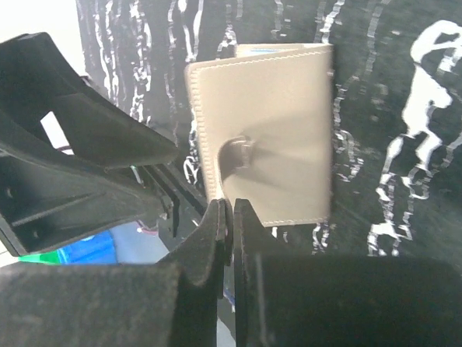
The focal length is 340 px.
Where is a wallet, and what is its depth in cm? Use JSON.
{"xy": [259, 92], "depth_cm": 17.9}
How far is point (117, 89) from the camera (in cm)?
48.9
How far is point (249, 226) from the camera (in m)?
0.107
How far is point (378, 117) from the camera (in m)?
0.173
